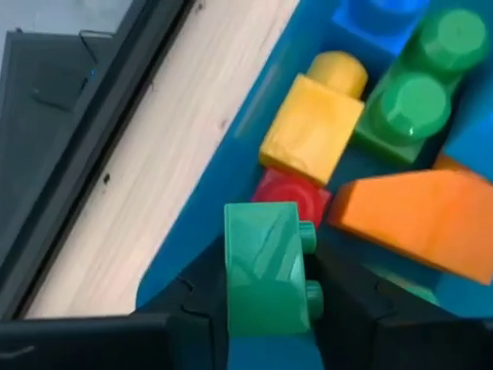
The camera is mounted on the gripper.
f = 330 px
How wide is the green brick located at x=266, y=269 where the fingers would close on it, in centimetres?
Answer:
1.9 cm
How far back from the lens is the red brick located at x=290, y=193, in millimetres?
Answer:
129 mm
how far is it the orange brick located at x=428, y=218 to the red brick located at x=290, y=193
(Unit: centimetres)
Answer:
5.5 cm
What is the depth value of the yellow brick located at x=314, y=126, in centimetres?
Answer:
13.4 cm
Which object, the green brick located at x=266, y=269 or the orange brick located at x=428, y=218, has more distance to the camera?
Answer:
the orange brick
